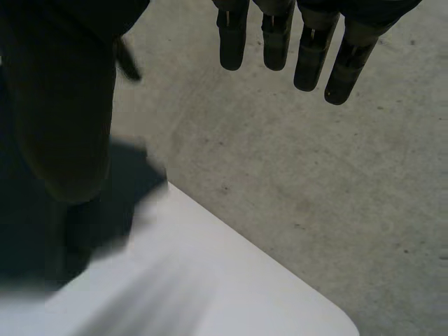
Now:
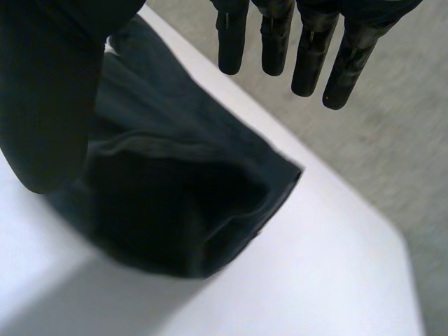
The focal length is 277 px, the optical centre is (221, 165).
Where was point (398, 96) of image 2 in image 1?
[319, 185]
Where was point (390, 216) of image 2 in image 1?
[337, 300]
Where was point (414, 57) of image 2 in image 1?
[324, 151]
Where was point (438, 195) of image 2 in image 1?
[372, 272]
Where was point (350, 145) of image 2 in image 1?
[287, 233]
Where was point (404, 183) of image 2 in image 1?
[342, 264]
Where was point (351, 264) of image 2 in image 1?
out of view
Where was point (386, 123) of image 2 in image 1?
[314, 209]
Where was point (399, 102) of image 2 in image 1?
[321, 189]
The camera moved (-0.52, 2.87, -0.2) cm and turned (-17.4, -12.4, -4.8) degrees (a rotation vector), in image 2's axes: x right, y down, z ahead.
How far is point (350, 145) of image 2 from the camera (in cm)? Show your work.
Same point in image 1: (287, 233)
Lens distortion: small
Without the rotation = (287, 233) rotated by (17.4, 12.4, 4.8) degrees = (349, 157)
Shift in y = 157 - 145 = 12 px
Pixels from centre = 157 - 165 = -8 px
Depth = (focal length × move down - pixels from centre × move ahead) / shift = (277 × 2.87 - (-8) × (-0.2)) / 12 = (794.99 - 1.6) / 12 = 793.39 / 12 = 66.1 cm
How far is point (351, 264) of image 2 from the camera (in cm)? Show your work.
Same point in image 1: out of view, so can't triangulate
Depth by eye ≈ 48.7 cm
